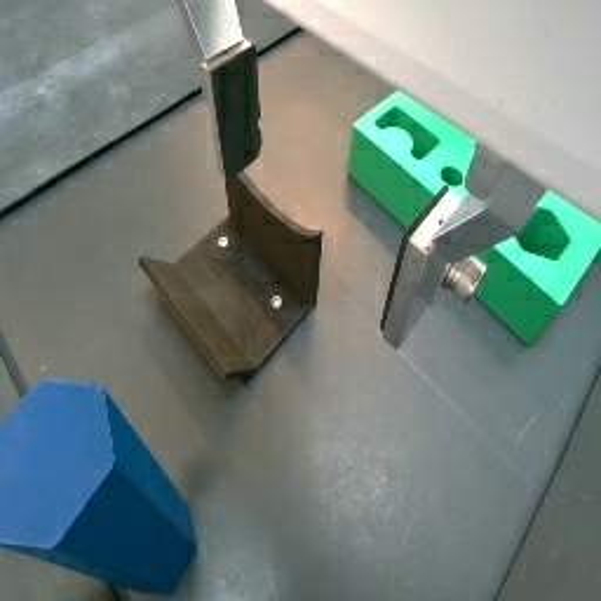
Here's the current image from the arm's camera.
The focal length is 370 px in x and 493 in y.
Operator: camera to point x=172, y=205 distance pls
Robot: 398 millimetres
Operator: Is the small dark U-shaped block nearer to the camera than point x=97, y=416, or the other way round? Answer NOT_FOUND if you can't see it.
Robot: point x=97, y=416
Operator: quick check: point x=31, y=292 or point x=247, y=36 closer to cam?
Robot: point x=31, y=292
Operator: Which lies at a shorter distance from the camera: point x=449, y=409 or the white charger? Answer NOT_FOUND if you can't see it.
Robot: NOT_FOUND
